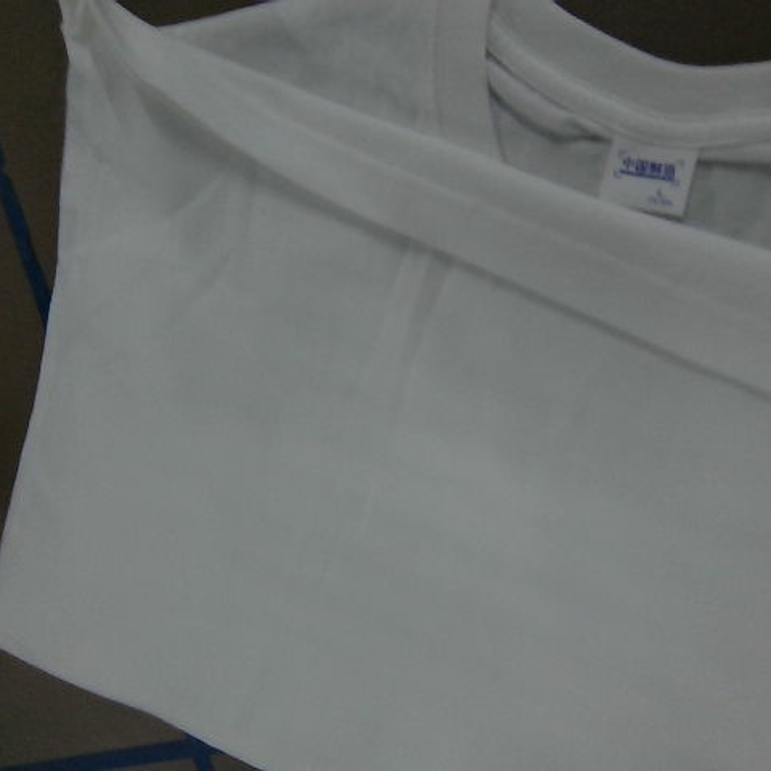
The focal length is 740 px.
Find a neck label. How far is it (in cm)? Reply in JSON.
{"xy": [648, 177], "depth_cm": 27.5}
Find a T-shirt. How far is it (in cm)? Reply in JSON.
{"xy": [445, 458], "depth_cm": 30.9}
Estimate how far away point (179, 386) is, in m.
0.338
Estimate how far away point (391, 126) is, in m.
0.295
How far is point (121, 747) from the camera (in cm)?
37.7
